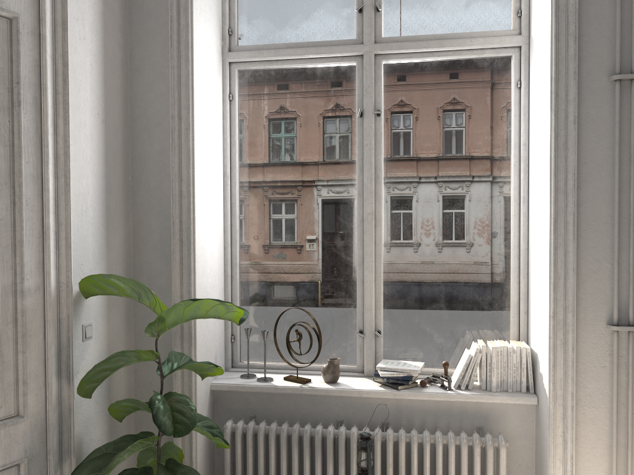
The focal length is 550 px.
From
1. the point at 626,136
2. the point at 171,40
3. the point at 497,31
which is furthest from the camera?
the point at 497,31

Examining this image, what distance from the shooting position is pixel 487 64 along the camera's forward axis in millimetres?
3169

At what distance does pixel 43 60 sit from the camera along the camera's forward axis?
7.46 ft

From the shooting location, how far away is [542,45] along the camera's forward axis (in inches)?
111

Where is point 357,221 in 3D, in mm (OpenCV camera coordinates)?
(241, -92, 3287)

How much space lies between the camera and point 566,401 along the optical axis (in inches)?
104

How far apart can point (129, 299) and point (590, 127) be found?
8.13 ft

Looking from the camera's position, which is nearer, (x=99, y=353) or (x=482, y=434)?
(x=99, y=353)

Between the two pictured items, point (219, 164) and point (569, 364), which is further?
point (219, 164)

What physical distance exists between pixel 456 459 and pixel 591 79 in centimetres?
206

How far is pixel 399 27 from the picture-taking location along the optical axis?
3.25m

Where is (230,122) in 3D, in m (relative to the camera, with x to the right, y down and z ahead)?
(-0.53, -0.71, 3.40)

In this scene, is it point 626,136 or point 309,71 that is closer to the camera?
point 626,136

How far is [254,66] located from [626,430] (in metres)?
2.79

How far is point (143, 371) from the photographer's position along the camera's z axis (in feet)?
9.82

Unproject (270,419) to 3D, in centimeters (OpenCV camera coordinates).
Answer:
(-26, 105, 317)

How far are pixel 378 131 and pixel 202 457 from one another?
2.10 meters

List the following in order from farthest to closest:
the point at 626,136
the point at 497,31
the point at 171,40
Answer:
the point at 497,31 → the point at 171,40 → the point at 626,136

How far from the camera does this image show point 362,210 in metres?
3.28

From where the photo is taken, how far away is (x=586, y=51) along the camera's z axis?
8.56ft

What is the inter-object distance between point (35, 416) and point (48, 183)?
958mm

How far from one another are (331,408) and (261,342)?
0.61 m

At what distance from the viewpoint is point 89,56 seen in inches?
103
